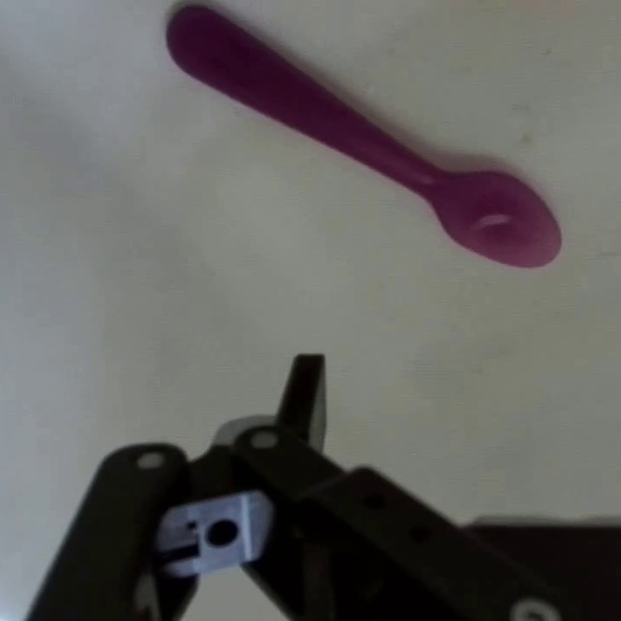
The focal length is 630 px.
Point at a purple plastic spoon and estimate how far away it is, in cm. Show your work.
Pixel: (492, 212)
Opposite edges: (167, 34), (558, 250)
Apparent size = √((558 - 167)² + (250 - 34)²) = 447 px
Actual size ≈ 16.4 cm
Distance from the camera = focal length · actual size / apparent size = 630 · 16.4 / 447 = 23.1 cm
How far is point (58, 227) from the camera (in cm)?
25.0
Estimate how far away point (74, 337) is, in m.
0.286
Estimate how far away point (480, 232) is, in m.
0.250
